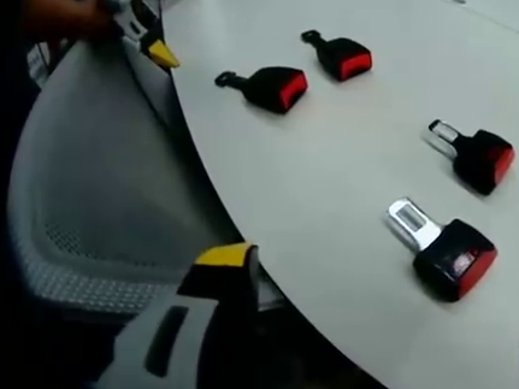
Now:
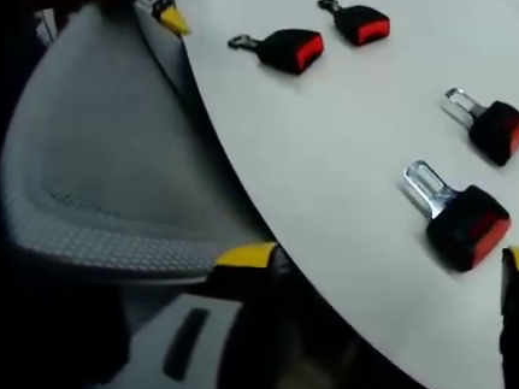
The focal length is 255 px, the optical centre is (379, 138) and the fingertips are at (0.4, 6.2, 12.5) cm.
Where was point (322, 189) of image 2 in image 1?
[311, 229]
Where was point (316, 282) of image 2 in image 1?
[310, 317]
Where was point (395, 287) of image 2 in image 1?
[386, 318]
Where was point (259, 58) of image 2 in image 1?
[245, 96]
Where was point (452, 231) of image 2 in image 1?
[438, 264]
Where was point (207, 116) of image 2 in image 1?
[197, 153]
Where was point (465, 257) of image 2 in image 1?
[452, 288]
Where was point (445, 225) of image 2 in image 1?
[431, 259]
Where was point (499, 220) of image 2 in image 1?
[484, 252]
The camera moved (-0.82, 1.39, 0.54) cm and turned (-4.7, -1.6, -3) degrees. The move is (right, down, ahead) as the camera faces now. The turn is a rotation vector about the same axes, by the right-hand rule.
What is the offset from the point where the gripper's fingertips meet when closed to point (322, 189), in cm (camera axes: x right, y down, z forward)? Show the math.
In image 1: (311, 229)
Lens distortion: too large to triangulate
Estimated depth ≈ 19.1 cm
Right of the camera ≈ -4.5 cm
Down from the camera ≈ 4.0 cm
Offset = (right, down, depth) − fingertips = (-4.5, 4.0, 19.1) − (0.4, 6.2, 12.5) = (-4.9, -2.2, 6.6) cm
Would the fingertips close on that exact spot? no
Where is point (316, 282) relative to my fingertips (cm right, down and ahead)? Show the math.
In image 1: (310, 317)
Lens distortion: too large to triangulate
Estimated depth ≈ 15.0 cm
Right of the camera ≈ -4.4 cm
Down from the camera ≈ 9.8 cm
Offset = (right, down, depth) − fingertips = (-4.4, 9.8, 15.0) − (0.4, 6.2, 12.5) = (-4.8, 3.6, 2.5) cm
Would the fingertips close on that exact spot? no
